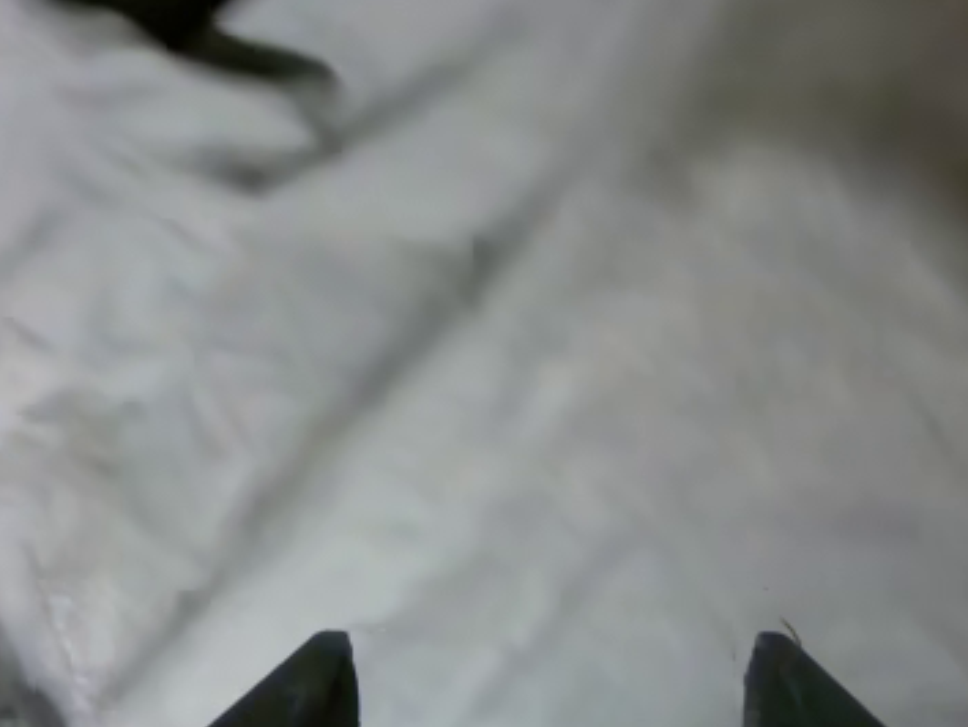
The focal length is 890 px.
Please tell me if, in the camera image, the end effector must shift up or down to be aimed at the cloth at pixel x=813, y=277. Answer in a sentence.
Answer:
Shift up, then it points at the cloth.
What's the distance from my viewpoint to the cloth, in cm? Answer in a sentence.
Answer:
That's 14.7 centimetres.
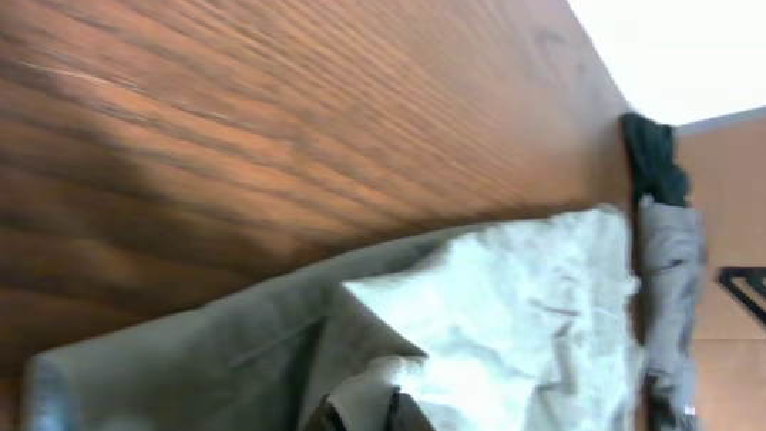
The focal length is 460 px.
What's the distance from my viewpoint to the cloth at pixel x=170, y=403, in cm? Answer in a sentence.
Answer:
That's 11.3 centimetres.
